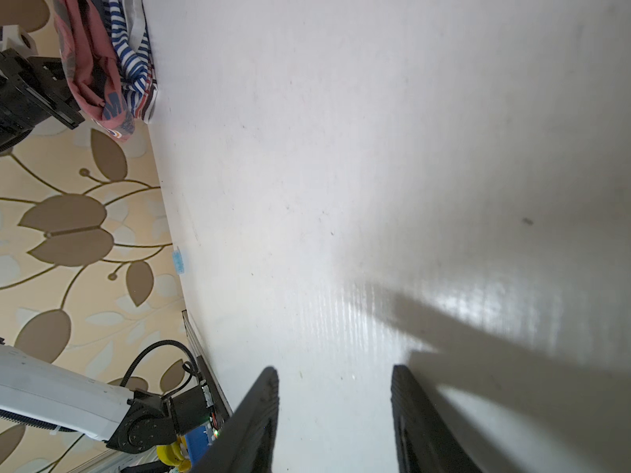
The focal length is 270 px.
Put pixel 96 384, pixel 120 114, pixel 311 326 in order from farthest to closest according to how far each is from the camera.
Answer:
pixel 96 384 > pixel 120 114 > pixel 311 326

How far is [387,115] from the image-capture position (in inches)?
2.96

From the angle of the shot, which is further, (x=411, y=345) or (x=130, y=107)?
(x=130, y=107)

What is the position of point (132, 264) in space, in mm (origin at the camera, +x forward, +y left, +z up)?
(715, 468, -66)

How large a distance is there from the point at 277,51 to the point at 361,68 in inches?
2.12

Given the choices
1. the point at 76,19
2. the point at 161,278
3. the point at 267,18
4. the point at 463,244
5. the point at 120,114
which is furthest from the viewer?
the point at 161,278

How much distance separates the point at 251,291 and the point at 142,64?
1.126ft

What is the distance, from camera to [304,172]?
0.383 feet

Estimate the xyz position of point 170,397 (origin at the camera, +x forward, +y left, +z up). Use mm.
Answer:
(512, 266, -278)

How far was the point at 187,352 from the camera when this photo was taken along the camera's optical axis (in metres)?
0.642

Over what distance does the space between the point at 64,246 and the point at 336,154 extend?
78.8 centimetres

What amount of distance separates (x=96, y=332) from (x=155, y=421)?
0.363 meters

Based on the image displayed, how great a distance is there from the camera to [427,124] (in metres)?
0.066

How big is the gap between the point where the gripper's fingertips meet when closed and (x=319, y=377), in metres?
0.064

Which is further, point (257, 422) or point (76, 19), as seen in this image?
point (76, 19)

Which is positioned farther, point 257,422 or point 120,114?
point 120,114

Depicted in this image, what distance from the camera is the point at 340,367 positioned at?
13.1cm

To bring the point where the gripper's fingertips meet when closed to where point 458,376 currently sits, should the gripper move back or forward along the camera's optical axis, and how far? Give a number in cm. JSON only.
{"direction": "back", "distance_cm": 1.8}

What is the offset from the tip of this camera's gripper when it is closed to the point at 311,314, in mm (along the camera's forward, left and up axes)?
(48, 7, 9)

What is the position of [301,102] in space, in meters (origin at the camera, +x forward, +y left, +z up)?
(0.107, 0.005, 0.051)

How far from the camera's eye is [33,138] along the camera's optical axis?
0.586m

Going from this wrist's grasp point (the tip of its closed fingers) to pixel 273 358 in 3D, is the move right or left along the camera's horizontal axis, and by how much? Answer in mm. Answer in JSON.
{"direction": "left", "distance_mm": 37}

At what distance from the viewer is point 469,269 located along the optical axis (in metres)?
0.067

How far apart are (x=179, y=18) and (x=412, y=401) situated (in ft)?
1.035

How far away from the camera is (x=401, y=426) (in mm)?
64

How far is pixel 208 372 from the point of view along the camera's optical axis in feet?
1.801

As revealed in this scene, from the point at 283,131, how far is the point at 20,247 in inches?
30.38
